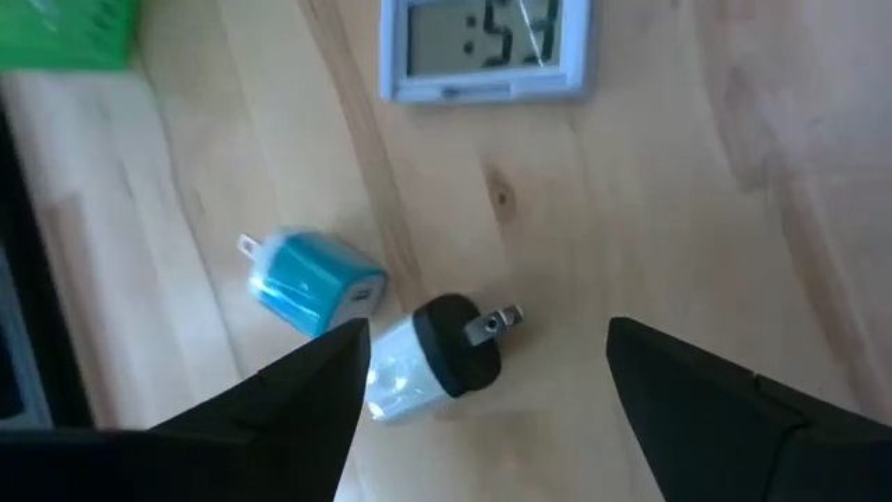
[request] For someone looking through this camera's viewfinder, is the green basket @ (60,34) on their right or left?
1. left
2. right
[reply] 1
[request] To find the green basket @ (60,34) in a copy of this photo rotated 180 degrees, should you look on the right or left?
1. left
2. right
[reply] 2
